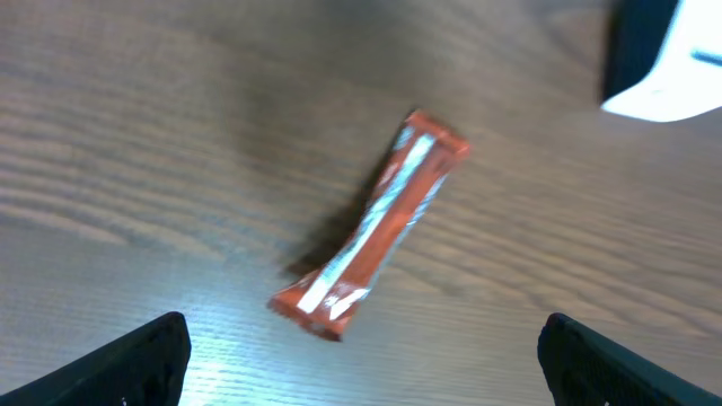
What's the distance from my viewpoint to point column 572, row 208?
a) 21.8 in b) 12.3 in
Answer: b)
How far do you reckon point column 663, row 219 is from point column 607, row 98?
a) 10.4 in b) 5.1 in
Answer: b)
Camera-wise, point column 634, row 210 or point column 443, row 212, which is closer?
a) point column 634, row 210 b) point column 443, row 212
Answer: b)
